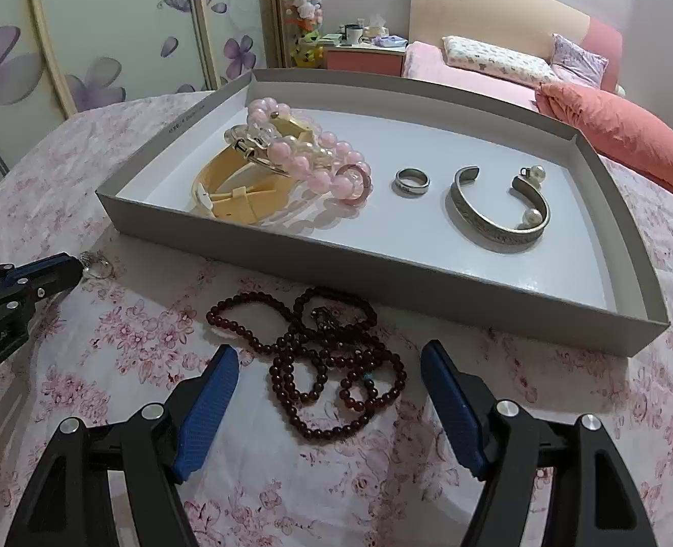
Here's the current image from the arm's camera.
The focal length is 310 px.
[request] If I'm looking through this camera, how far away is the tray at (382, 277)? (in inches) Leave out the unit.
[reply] 4.7
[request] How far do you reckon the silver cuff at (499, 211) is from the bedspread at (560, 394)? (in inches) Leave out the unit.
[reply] 4.6
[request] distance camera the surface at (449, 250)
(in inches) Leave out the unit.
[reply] 6.2
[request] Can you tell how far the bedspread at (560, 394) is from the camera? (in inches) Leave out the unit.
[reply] 4.2
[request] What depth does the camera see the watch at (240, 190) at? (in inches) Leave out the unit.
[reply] 6.0
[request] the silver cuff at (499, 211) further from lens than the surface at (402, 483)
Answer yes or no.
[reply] Yes.
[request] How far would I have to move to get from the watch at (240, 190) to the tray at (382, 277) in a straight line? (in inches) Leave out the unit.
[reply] 3.4
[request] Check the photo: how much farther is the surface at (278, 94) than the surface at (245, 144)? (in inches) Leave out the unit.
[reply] 4.4
